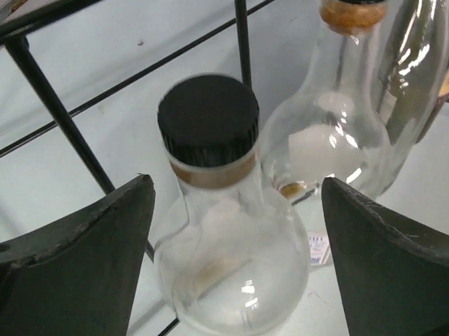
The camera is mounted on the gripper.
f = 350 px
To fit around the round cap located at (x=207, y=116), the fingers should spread 2.7 cm.
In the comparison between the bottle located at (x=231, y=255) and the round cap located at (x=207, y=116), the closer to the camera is the round cap.
